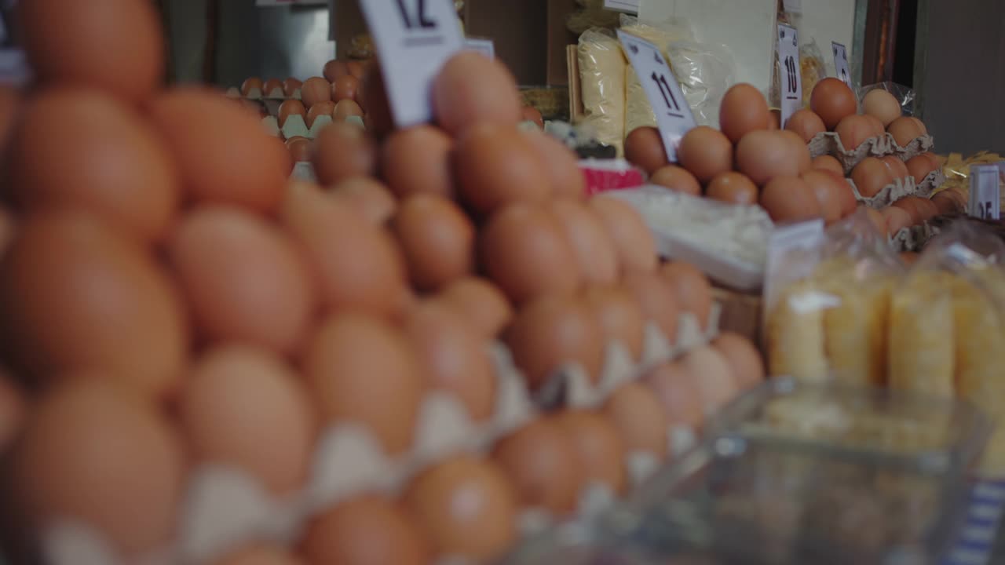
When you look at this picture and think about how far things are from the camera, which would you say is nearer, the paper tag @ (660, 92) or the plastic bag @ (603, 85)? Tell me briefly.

Going with the paper tag.

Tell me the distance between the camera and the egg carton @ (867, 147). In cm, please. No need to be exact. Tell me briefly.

About 113 cm from the camera.

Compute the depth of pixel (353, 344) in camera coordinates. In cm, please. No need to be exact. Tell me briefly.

60 cm or so.

